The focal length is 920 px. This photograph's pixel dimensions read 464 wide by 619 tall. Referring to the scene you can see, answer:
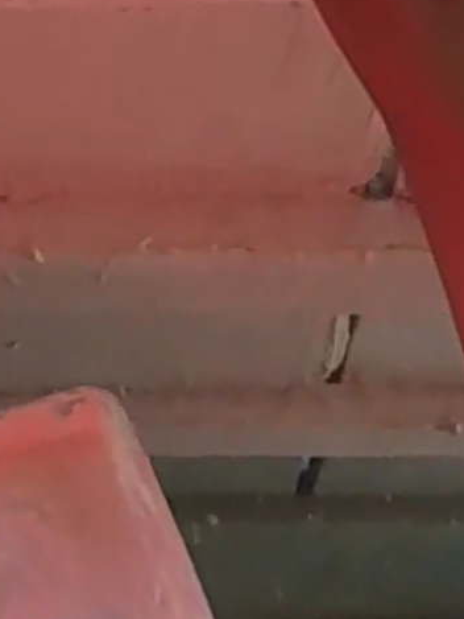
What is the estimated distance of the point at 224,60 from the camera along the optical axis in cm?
57.4

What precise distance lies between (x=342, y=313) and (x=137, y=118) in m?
0.250

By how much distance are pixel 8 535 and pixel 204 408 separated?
0.411m

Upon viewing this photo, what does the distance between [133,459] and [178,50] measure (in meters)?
0.268

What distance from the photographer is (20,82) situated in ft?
1.925

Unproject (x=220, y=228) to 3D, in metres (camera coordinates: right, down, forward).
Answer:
(-0.008, -0.055, 0.628)

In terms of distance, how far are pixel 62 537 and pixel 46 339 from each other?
1.100 feet

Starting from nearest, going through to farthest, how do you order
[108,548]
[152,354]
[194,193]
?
[108,548] → [194,193] → [152,354]

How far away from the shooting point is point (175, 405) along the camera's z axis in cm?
84.7

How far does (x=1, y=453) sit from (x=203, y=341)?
0.354 m

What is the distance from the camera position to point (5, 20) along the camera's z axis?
57.1 cm

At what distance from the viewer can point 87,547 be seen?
17.50 inches

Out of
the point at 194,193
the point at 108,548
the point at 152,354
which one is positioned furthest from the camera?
the point at 152,354

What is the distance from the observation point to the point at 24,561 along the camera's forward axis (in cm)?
44.2

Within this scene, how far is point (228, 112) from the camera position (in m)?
0.586

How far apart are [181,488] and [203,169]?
527 millimetres

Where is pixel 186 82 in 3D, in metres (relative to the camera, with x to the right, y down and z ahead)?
(-0.029, -0.146, 0.582)

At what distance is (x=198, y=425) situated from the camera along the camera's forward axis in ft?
2.814

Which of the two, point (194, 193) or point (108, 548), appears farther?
point (194, 193)

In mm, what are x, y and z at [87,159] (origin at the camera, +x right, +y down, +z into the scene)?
(-97, -101, 604)

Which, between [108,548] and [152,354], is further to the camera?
[152,354]

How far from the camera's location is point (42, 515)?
0.447 meters
